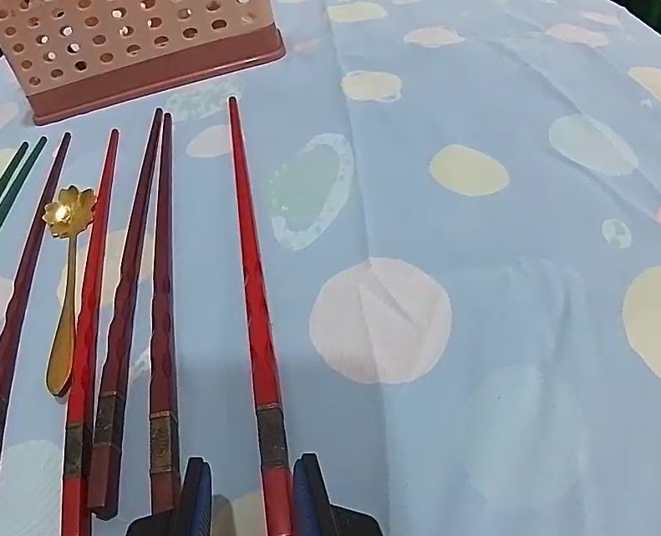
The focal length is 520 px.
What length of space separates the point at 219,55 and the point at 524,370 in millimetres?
272

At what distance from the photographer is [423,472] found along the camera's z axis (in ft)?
0.419

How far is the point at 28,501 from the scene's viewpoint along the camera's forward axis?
129 millimetres

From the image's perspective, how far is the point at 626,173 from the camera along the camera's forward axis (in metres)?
0.206

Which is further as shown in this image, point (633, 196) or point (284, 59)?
point (284, 59)

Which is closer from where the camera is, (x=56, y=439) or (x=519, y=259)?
(x=56, y=439)

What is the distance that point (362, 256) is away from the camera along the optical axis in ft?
0.609

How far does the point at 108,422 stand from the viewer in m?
0.143

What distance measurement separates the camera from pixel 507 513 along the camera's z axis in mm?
116

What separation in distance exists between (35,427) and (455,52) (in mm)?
302

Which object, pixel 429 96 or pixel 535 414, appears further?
pixel 429 96

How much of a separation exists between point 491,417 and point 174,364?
0.101 metres

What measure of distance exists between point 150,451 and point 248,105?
0.202 metres

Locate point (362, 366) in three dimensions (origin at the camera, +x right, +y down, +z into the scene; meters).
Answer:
(0.010, 0.029, 0.153)

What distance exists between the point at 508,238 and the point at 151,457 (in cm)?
14.3

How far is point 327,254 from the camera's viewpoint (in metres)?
0.188

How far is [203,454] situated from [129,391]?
0.121 feet

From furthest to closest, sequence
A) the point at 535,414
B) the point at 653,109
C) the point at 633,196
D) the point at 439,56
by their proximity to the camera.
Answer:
the point at 439,56 → the point at 653,109 → the point at 633,196 → the point at 535,414

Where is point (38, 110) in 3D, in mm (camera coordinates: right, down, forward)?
(-201, -121, 317)

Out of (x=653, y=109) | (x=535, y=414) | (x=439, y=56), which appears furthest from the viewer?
(x=439, y=56)

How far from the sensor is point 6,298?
0.198 meters

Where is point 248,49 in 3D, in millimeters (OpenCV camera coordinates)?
(-49, -146, 319)

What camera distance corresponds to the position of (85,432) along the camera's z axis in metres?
0.143
